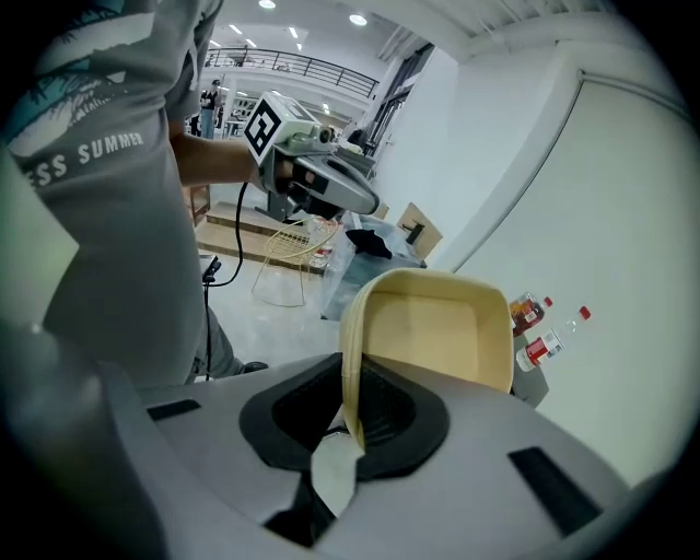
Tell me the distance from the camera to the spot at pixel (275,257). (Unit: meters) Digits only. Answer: 1.49
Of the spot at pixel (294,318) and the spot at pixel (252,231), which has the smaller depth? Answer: spot at pixel (294,318)
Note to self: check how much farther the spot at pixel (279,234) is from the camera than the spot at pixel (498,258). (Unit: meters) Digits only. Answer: 0.87
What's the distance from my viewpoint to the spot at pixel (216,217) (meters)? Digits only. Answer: 1.41
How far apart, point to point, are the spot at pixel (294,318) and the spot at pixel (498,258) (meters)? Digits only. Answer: 1.49
